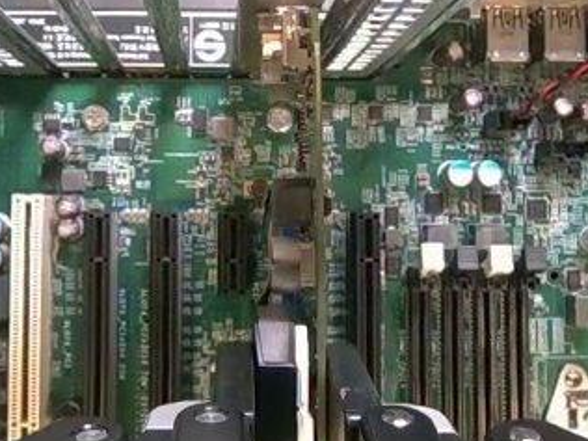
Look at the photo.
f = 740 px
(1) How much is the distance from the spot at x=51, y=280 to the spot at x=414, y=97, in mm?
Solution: 129
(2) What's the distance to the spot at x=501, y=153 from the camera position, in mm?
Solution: 241
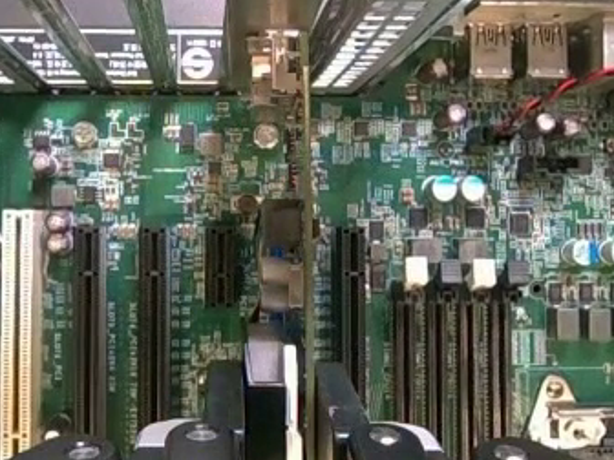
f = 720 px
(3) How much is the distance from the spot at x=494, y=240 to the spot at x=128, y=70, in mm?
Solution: 128
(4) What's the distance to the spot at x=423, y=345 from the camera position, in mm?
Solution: 236
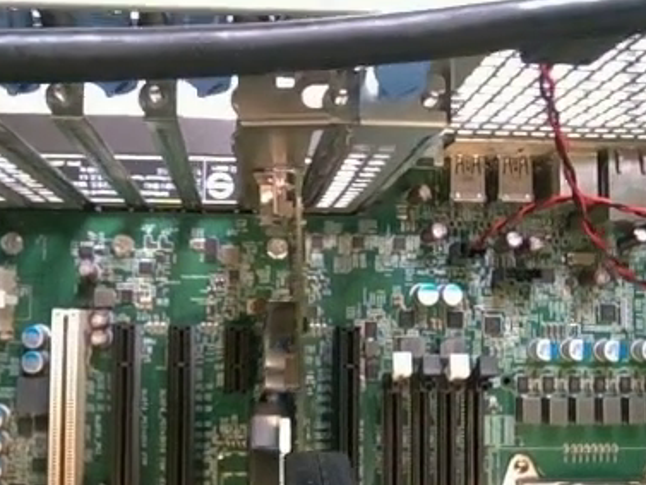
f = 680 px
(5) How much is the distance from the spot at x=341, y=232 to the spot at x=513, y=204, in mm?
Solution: 66
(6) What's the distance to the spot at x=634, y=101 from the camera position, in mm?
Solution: 202
